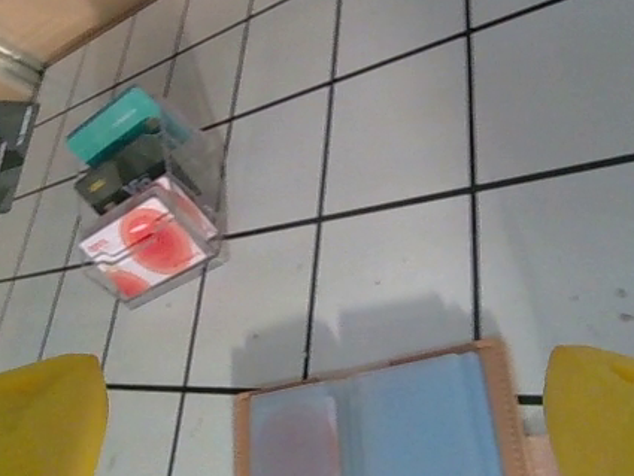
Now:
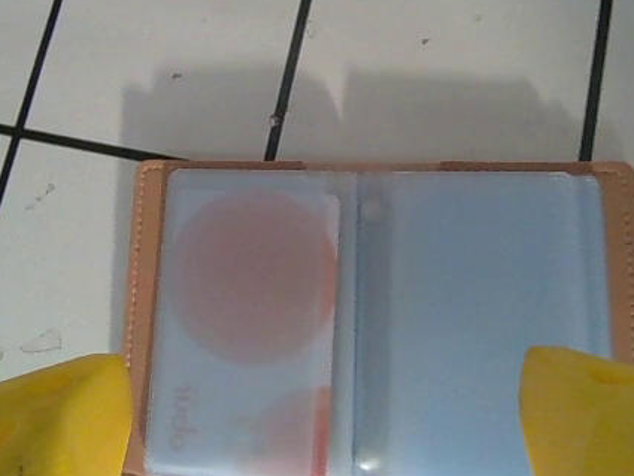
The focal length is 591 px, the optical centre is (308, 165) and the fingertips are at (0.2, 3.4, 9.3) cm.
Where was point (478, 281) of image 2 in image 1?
[414, 438]
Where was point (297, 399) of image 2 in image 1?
out of view
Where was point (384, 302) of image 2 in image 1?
[364, 463]
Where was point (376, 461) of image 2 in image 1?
out of view
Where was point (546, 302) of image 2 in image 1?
[456, 448]
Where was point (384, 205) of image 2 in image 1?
[359, 396]
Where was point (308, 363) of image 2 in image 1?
out of view
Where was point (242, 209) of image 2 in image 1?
[286, 415]
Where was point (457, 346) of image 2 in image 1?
out of view
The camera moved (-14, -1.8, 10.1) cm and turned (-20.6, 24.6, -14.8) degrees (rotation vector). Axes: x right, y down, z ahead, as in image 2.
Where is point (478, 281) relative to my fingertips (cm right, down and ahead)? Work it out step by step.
Match in image 1: (414, 438)
Lens distortion: small
Corrected for the turn = (414, 438) rotated by (20.6, -24.6, 14.8) degrees = (115, 197)
Disparity in x = 115 - 478 = -363 px
Pixels from centre = 115 - 308 = -193 px
Depth = (focal length * move right - pixels from centre * move ahead) / disparity = (591 * (-14) - (-193) * 10.1) / (-363) = (-8274 - (-1949.3)) / (-363) = -6324.7 / (-363) = 17.4 cm
Right of the camera = (x - centre x) * depth / focal length = (478 - 308) * 17.4 / 591 = 5.0 cm
Down from the camera = (y - centre y) * depth / focal length = (281 - 165) * 17.4 / 591 = 3.4 cm
Offset = (right, down, depth) - fingertips = (5.0, 3.4, 17.4) - (0.2, 3.4, 9.3) = (4.8, 0.0, 8.1) cm
Between the fingers? no
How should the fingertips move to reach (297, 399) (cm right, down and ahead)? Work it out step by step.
Match in image 1: out of view, so can't triangulate
Depth by eye: about 17.6 cm
Right of the camera = (x - centre x) * depth / focal length = (297 - 308) * 17.6 / 591 = -0.3 cm
Down from the camera = (y - centre y) * depth / focal length = (399 - 165) * 17.6 / 591 = 7.0 cm
Offset = (right, down, depth) - fingertips = (-0.3, 7.0, 17.6) - (0.2, 3.4, 9.3) = (-0.5, 3.6, 8.3) cm
Between the fingers? no
